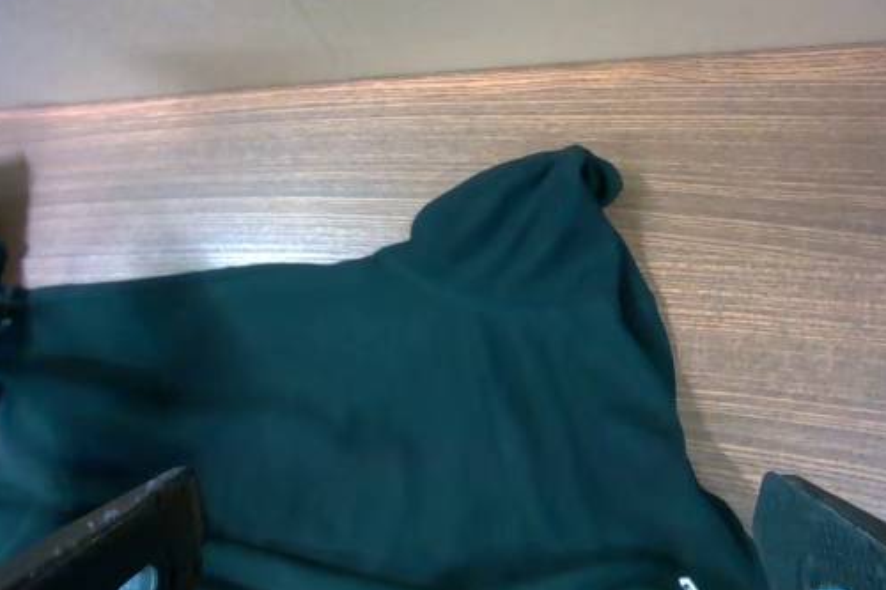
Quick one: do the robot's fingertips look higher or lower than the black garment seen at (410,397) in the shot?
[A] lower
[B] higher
A
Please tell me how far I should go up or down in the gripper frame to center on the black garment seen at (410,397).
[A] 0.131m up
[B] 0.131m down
B
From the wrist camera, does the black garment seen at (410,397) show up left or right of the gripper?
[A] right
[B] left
B
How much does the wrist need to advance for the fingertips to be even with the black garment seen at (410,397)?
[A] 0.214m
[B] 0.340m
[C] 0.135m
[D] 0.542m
A
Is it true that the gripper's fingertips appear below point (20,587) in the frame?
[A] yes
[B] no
B
